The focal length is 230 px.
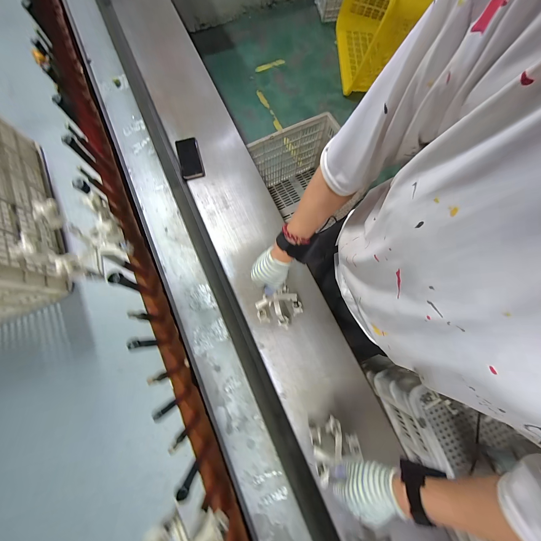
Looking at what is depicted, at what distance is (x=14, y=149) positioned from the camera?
0.525m

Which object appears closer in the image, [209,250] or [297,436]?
[297,436]

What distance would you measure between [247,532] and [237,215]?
2.472 feet

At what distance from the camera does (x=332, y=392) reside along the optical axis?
63.7cm

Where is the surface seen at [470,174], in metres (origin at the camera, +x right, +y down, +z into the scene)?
(0.135, -0.065, 0.155)

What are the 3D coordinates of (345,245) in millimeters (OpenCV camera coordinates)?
(128, -42, 389)

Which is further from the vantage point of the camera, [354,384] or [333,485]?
[354,384]

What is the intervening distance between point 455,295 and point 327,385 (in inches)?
21.17

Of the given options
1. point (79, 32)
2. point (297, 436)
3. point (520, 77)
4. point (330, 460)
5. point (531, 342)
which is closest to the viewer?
point (520, 77)

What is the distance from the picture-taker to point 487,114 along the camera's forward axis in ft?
0.456

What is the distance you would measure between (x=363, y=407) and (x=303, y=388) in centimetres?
16.6

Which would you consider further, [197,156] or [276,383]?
[197,156]

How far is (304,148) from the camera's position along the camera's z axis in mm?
1331

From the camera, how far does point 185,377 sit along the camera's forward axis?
1.546 ft

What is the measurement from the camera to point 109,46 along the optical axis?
2.264 feet

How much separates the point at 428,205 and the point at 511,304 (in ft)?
0.294

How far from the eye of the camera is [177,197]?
2.488 ft

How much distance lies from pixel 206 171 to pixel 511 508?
0.974 metres

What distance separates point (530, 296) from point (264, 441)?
19.32 inches

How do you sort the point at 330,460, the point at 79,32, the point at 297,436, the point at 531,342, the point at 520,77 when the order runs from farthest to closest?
the point at 79,32, the point at 297,436, the point at 330,460, the point at 531,342, the point at 520,77

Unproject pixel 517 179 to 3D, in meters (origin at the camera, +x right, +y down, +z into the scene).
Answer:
(0.148, -0.054, 0.137)

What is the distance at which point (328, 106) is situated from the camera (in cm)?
163.2

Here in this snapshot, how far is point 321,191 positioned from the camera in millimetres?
374
